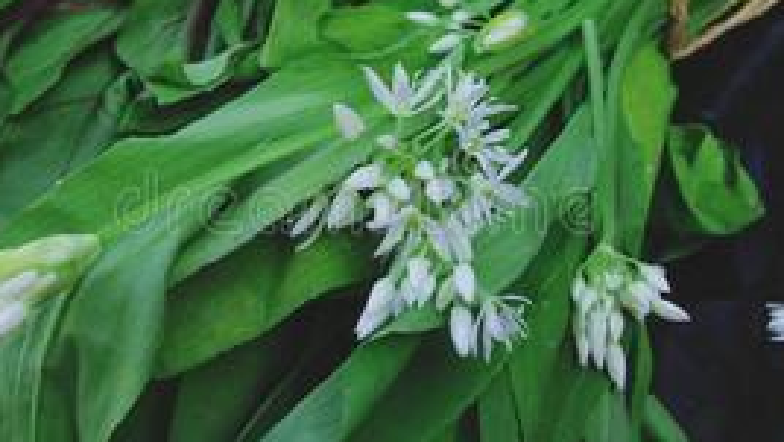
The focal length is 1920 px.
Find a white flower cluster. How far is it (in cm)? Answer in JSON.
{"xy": [428, 203], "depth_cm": 44.1}
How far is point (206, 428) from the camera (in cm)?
44.3
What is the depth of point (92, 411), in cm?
42.0
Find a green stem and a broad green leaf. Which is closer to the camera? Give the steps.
Green stem: at (601, 136), depth ≈ 49.3 cm
Broad green leaf: at (77, 203), depth ≈ 44.1 cm
Comparison: 44.1 < 49.3
Closer to the camera: broad green leaf
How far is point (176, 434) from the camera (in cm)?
44.1
